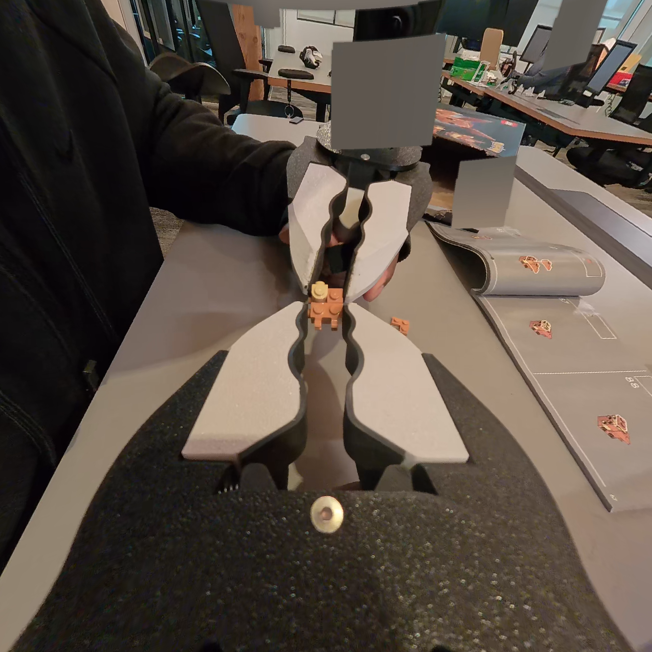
Question: Tell which is farther away: the spot at 417,432 or the spot at 90,73.
Answer: The spot at 90,73.

Question: What is the true 3D distance from the table at 218,282 to the open instruction booklet at 550,317?
Answer: 32.8 cm.

Question: Of the table at 218,282 and the spot at 557,231, which is a longer way from the camera?
Answer: The spot at 557,231.

Question: Between the open instruction booklet at 550,317 and the spot at 30,405, which is further from where the shot was taken?
Answer: The open instruction booklet at 550,317.

